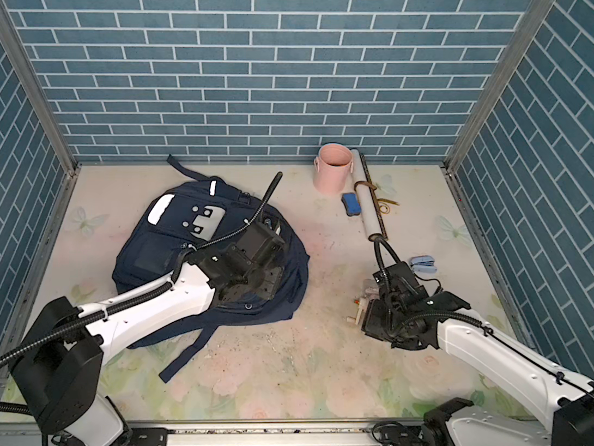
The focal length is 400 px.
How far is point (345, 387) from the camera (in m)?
0.834
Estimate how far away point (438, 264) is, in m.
1.021
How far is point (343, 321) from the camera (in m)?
0.923
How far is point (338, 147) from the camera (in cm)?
114.6
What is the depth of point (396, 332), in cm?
72.6
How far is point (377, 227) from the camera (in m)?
1.057
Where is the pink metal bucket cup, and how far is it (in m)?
(333, 164), 1.091 m
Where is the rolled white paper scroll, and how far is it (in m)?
(374, 231), 1.037 m
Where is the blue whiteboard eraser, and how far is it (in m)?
(353, 206), 1.122 m
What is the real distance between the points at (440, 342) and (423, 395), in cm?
30.3
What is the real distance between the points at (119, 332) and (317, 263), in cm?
64.7
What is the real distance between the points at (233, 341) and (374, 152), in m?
0.728
